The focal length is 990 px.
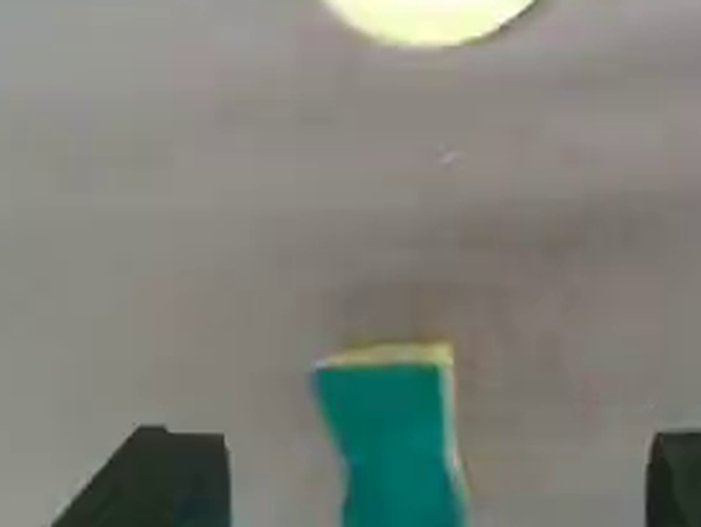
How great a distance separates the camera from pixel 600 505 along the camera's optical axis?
52.5cm

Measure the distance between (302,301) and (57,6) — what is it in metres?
0.19

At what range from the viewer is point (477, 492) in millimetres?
541

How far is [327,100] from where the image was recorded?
0.48 meters

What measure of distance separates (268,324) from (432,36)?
192 millimetres

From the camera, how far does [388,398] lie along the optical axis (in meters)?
0.50

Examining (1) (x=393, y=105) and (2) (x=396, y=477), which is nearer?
(1) (x=393, y=105)

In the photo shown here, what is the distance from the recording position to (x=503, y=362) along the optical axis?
508 millimetres

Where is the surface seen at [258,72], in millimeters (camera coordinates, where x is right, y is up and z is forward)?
(-44, 93, 484)

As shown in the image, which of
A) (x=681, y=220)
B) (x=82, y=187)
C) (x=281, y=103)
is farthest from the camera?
(x=82, y=187)

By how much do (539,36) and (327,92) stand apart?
0.11m

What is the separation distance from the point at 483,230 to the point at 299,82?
0.377ft

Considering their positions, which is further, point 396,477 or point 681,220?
point 396,477

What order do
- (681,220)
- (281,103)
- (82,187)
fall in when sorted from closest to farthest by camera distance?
(681,220) < (281,103) < (82,187)

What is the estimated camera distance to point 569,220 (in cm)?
47.1

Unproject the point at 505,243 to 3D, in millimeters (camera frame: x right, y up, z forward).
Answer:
(77, 10, 484)

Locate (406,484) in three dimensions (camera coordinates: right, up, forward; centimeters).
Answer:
(3.0, -11.0, 51.5)

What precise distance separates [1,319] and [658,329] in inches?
13.80

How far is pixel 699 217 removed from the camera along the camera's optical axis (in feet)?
1.49

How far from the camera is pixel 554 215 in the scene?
0.47 metres

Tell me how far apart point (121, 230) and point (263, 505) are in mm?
171

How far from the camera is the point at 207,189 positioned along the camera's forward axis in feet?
1.69
